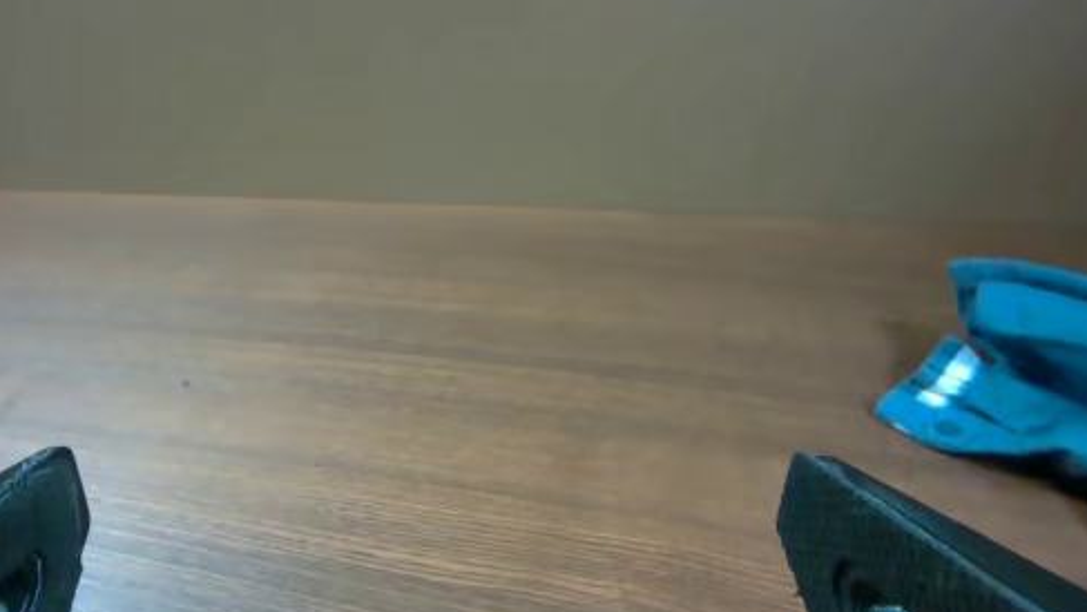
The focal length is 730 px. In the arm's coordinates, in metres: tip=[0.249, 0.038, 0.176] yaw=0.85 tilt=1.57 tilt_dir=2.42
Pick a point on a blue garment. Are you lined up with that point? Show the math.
Blue garment: at (1065, 403)
Spot straight below the gripper: below the image
Error right in the image ~ 0.285 m
Error up in the image ~ 0.208 m
Image right, in the arm's axes = (cos(yaw), sin(yaw)) = (cos(0.85), sin(0.85)) = (0.660, 0.751)
Image up, in the arm's axes = (-sin(yaw), cos(yaw)) = (-0.751, 0.660)
Move = error right * image right + error up * image up = 0.285 * (0.660, 0.751) + 0.208 * (-0.751, 0.660) = (0.032, 0.351) m
Goal = tip + move = (0.249, 0.038) + (0.032, 0.351) = (0.281, 0.389) m
Distance to move = sqrt(0.032**2 + 0.351**2) = 0.352 m
Lined up (within 0.02 m)? 0.352 >= 0.02, so no
